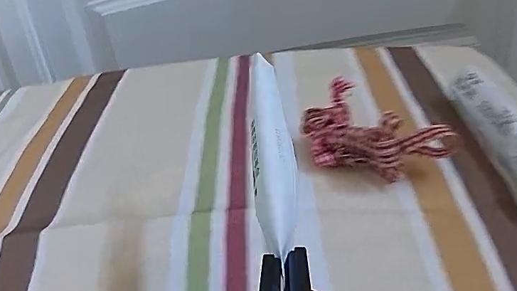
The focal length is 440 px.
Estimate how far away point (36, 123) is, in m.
0.352
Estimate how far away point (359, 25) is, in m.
0.654
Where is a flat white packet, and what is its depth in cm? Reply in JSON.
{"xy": [275, 151], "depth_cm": 13.3}
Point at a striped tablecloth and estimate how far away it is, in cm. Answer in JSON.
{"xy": [7, 251], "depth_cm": 22.8}
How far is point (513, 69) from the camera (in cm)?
77.2
